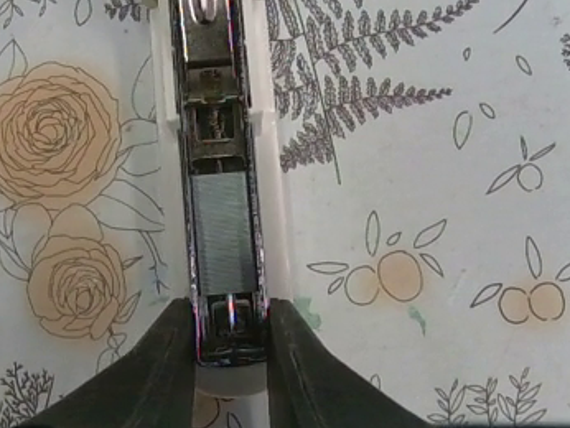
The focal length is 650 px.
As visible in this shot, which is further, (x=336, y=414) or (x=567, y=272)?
(x=567, y=272)

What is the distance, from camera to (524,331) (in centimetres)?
16.4

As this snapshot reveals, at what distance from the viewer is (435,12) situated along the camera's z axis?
0.174m

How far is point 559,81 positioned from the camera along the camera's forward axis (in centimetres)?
17.2

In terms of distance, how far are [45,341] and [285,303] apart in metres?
0.068

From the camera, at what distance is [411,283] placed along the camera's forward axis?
0.165 m

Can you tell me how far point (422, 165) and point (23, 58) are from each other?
11.0 cm

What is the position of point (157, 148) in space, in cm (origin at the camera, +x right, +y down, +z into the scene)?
(-3.4, -1.7, 16.8)

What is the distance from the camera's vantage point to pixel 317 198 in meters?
0.167

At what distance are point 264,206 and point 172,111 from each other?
0.036 meters

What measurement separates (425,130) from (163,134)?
6.7cm

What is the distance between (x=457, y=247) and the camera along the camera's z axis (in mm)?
166

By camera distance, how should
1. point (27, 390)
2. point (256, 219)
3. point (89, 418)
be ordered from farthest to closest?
point (27, 390)
point (256, 219)
point (89, 418)

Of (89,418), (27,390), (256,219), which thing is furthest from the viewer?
(27,390)

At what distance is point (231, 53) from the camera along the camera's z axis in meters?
0.140

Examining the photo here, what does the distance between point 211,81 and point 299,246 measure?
0.049 metres

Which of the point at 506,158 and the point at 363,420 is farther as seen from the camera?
the point at 506,158

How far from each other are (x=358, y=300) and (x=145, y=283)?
54 mm

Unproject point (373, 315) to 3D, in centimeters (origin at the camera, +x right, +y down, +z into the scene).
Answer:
(2.2, 2.5, 16.4)

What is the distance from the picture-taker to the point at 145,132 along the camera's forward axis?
0.169 metres

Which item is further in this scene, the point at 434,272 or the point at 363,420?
the point at 434,272

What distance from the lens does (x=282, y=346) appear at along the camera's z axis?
11.1 cm

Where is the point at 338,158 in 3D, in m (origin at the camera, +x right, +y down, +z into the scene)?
(0.013, -0.014, 0.169)
